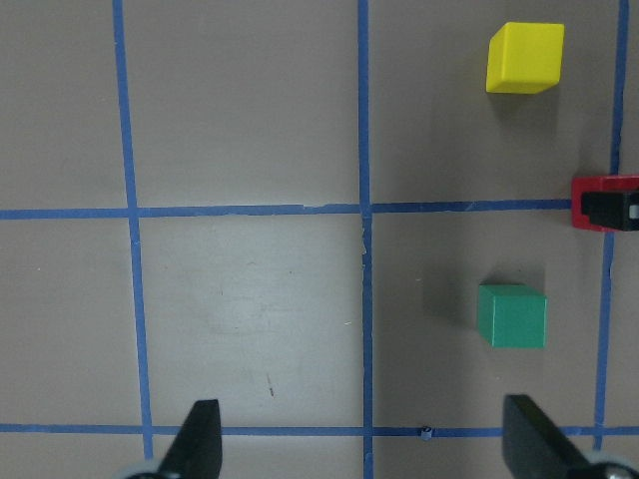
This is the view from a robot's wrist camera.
The distance between the lens and pixel column 60, row 47 is 0.455 metres.
The depth at pixel column 573, row 289 is 0.464 metres.
The range from the camera to pixel column 109, row 150 is 0.466 metres.
